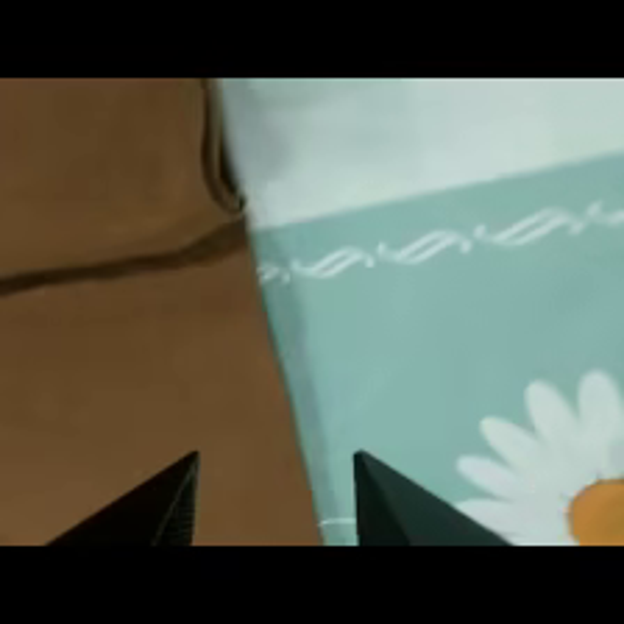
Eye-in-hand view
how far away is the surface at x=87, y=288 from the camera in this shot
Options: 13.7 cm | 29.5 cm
29.5 cm
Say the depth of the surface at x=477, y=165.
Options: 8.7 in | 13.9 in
8.7 in
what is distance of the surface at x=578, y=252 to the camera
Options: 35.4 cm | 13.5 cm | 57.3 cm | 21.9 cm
21.9 cm
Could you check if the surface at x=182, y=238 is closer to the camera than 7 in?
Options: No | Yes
No
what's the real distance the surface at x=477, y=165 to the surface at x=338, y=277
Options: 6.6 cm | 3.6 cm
6.6 cm
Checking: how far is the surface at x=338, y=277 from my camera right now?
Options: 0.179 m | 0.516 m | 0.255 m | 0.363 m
0.255 m
